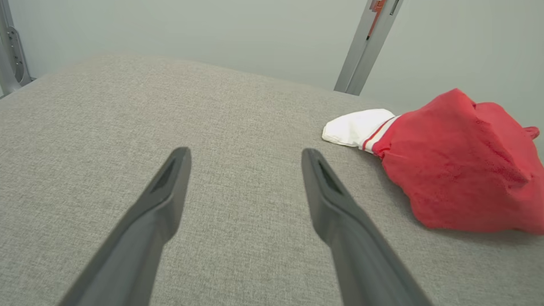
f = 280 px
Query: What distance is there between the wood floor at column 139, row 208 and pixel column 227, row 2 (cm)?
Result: There isn't a wood floor in this view.
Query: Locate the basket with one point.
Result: I'd need a view that shows the basket, and this one doesn't.
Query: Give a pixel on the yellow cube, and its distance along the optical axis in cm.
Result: This image doesn't seem to have a yellow cube in it.
Query: Camera distance of pixel column 530, row 54 (cm)?
Result: 72.6 cm
Query: Pixel column 195, row 120 is further than pixel column 223, row 266 by how much (cm)?
Result: 11.3 cm
